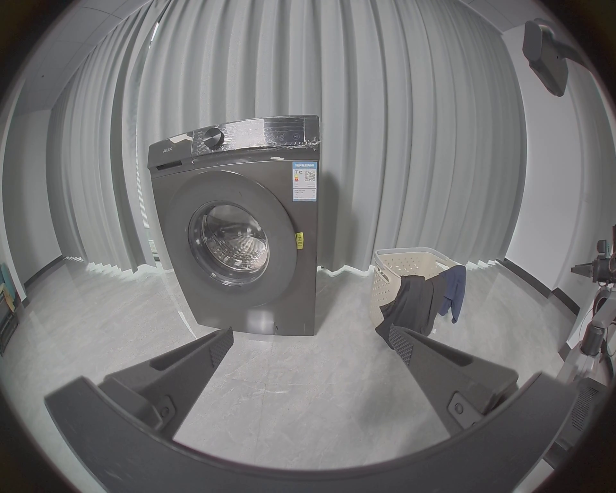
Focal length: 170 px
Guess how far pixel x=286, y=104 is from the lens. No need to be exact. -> 79 centimetres
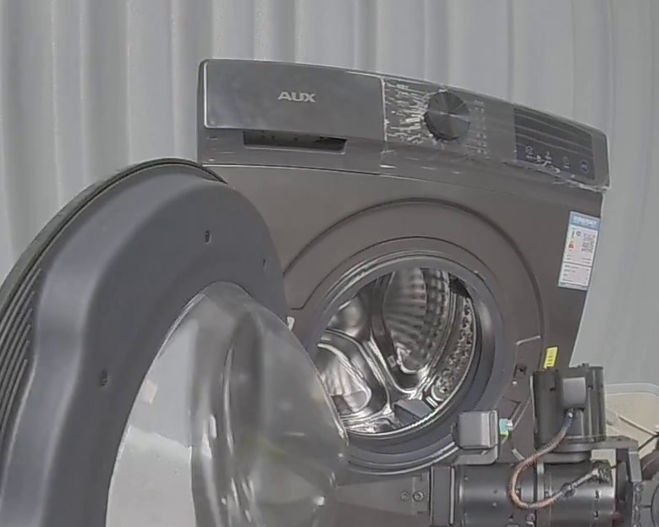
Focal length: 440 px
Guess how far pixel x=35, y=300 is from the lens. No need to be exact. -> 18 centimetres
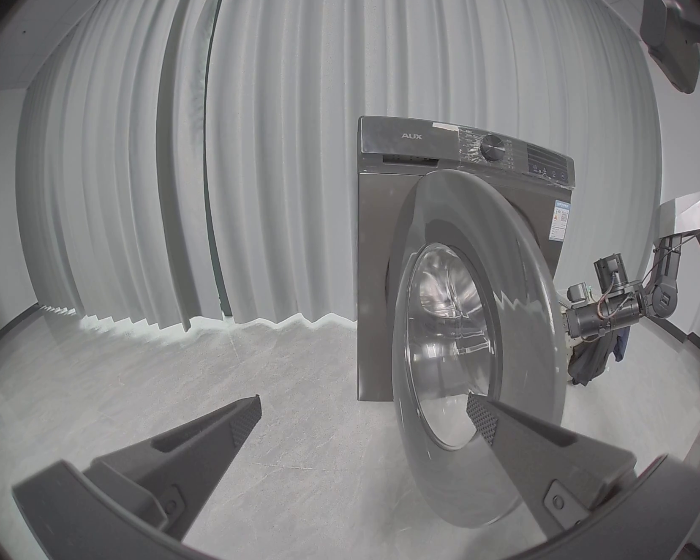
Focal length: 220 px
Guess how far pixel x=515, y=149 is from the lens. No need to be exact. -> 39 centimetres
